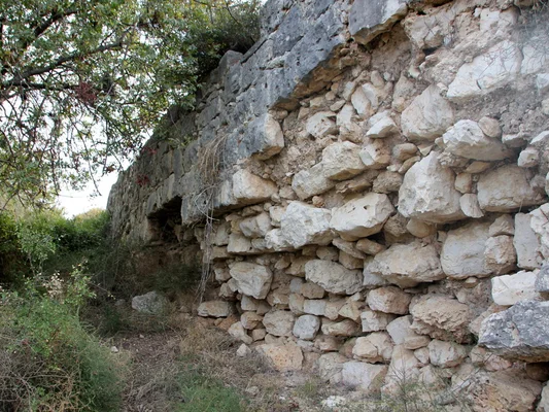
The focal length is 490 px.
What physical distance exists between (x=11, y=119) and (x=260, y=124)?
7.66ft

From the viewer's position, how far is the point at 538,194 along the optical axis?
7.75ft

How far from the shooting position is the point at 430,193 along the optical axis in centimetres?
266

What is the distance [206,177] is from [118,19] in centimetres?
181

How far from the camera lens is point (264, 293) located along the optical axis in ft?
14.3

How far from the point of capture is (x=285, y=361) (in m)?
3.84

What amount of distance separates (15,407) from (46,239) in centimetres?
149

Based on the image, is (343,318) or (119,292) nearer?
(343,318)

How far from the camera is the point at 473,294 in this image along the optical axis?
2679mm

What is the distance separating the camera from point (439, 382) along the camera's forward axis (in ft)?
8.80

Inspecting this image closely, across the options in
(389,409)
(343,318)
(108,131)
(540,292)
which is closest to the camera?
(540,292)

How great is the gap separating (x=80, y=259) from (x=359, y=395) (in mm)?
4267

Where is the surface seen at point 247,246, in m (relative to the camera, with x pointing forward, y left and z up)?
(4.46, 0.25, -0.37)

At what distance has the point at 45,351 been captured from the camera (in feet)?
9.31

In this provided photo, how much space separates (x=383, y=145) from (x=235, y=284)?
225 cm

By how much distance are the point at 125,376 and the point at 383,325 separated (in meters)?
1.86

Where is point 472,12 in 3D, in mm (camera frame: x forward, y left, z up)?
(2646, -1069, 1044)

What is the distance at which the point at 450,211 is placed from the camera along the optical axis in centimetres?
266

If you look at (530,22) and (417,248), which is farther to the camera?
(417,248)

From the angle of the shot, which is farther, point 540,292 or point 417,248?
point 417,248

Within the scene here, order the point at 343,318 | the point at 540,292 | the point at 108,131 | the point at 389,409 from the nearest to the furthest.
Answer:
the point at 540,292 → the point at 389,409 → the point at 343,318 → the point at 108,131

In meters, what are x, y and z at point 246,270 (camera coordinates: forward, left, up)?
(4.55, 0.26, -0.60)

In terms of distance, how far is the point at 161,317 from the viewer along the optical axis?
489 centimetres
